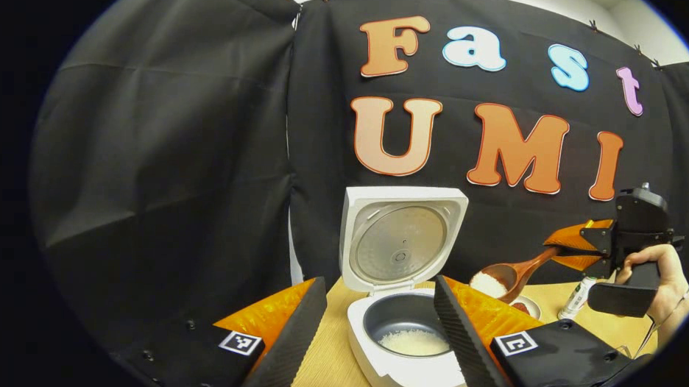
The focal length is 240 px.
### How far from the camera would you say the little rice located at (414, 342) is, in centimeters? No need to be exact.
42 cm

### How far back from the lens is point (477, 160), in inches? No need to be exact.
27 in

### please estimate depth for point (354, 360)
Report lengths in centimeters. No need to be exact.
40 cm

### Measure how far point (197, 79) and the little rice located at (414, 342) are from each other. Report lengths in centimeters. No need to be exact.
97 cm

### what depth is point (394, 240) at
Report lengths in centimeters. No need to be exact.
37 cm

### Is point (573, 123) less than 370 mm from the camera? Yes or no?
no

